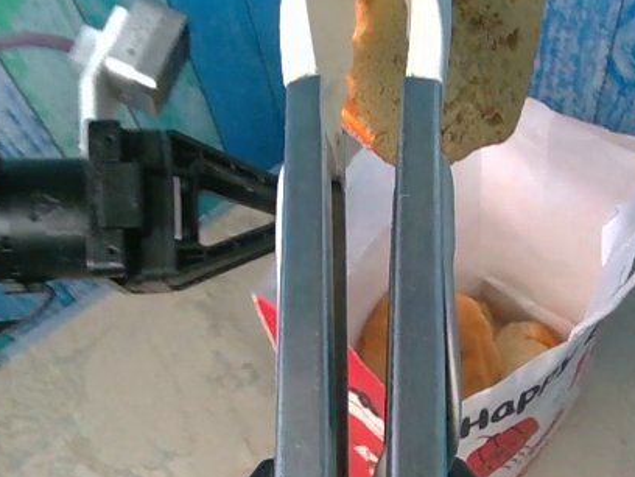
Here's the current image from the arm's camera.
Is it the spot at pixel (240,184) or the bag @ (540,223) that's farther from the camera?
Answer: the bag @ (540,223)
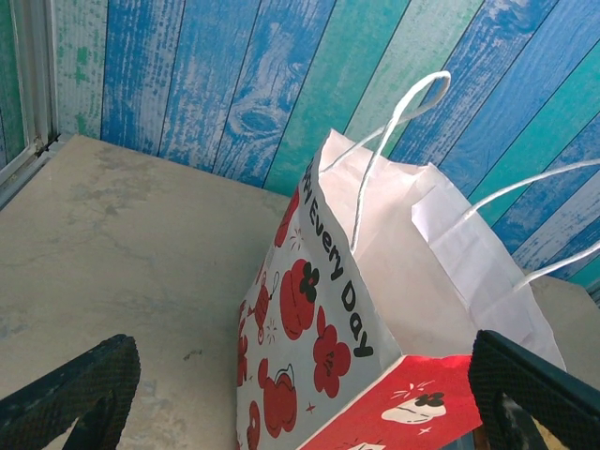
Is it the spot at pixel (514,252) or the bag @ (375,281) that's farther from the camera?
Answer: the spot at pixel (514,252)
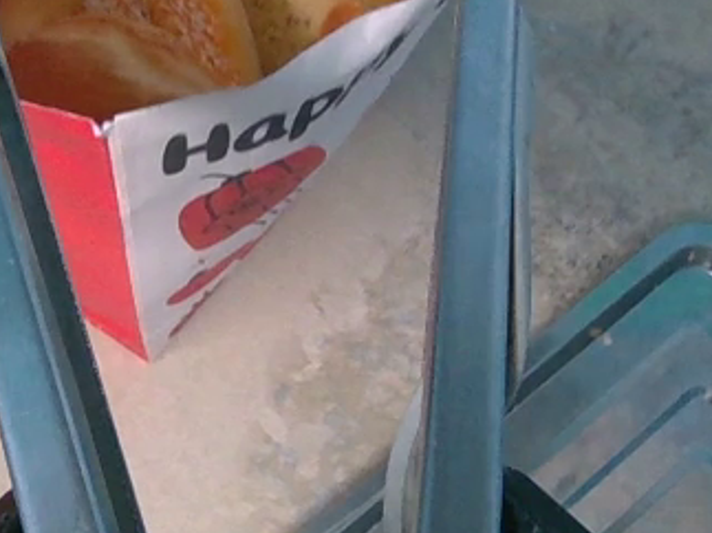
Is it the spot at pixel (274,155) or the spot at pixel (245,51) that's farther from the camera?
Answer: the spot at pixel (245,51)
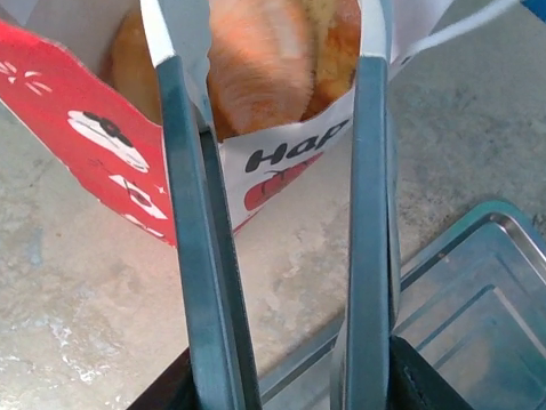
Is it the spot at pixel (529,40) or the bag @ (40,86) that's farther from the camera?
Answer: the spot at pixel (529,40)
